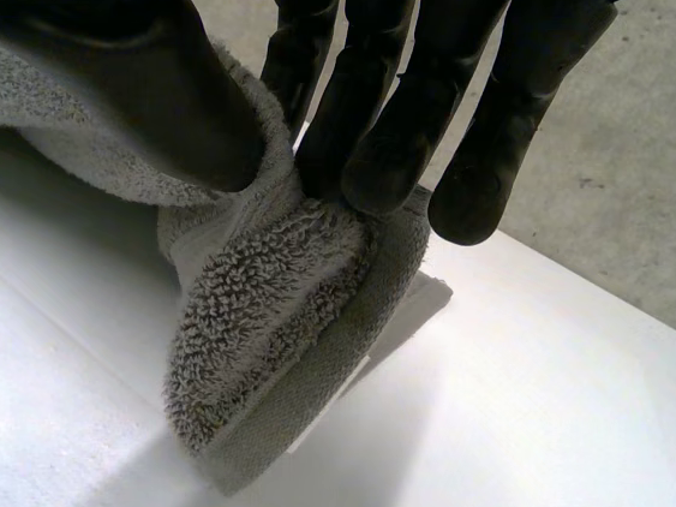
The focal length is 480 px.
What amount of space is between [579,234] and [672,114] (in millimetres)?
167

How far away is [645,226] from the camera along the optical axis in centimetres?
58.6

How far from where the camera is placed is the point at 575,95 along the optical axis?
0.575m

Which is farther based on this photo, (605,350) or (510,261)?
(510,261)

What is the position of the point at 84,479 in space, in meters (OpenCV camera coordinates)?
(-0.090, 0.081, 0.165)

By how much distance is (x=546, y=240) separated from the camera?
63.6 centimetres

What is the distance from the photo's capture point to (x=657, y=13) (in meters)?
0.523

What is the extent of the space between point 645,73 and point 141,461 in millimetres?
625

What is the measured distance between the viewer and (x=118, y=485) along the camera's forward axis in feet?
0.554

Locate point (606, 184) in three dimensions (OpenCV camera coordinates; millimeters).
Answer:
(329, -85, 589)

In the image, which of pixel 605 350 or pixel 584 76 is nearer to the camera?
pixel 605 350

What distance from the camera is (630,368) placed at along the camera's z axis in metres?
0.456

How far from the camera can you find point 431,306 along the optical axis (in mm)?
367

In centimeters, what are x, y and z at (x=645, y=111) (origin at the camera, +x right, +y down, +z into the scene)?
(35.3, -16.4, 55.2)

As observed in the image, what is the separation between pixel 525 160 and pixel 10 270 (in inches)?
22.82

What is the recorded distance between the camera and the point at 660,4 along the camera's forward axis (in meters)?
0.519

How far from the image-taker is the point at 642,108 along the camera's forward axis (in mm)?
553

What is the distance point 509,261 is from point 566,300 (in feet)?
0.240

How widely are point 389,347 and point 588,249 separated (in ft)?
1.432

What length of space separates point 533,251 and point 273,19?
50.1 cm
